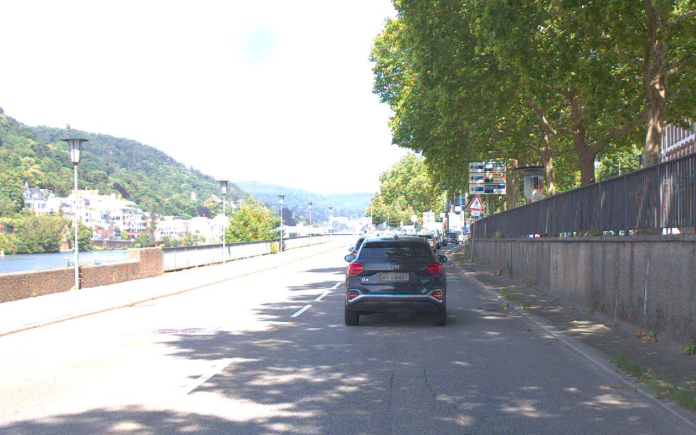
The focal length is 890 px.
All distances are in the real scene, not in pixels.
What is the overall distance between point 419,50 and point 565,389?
26.3m

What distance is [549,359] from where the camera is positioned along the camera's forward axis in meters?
10.9

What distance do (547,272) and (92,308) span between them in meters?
11.0

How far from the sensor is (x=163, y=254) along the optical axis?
35734 millimetres

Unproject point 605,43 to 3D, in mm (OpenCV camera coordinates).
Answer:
(7039, -4552, 23975)

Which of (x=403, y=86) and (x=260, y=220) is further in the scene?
(x=260, y=220)

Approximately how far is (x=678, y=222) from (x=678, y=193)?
0.38 metres

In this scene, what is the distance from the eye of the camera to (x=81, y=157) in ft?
87.6

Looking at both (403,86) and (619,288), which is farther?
(403,86)

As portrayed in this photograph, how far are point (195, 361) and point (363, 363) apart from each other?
2114 millimetres

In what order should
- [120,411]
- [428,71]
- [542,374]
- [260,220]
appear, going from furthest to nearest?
[260,220] > [428,71] > [542,374] > [120,411]

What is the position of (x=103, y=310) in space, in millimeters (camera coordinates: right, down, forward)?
(-5348, 1963, 19982)

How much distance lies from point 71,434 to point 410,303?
825 cm

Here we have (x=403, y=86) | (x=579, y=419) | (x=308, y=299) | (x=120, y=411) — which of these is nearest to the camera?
(x=579, y=419)

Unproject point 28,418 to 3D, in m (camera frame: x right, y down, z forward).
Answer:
(-2.75, 1.66, 7.89)

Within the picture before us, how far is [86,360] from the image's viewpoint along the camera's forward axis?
11.7 meters

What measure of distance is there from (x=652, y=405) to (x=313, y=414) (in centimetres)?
311

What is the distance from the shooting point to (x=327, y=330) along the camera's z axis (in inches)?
576

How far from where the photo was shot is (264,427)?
7165 mm

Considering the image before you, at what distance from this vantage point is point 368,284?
14.9 m

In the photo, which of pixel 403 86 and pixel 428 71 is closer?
pixel 428 71

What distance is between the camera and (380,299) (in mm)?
14772

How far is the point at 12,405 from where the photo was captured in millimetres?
8569
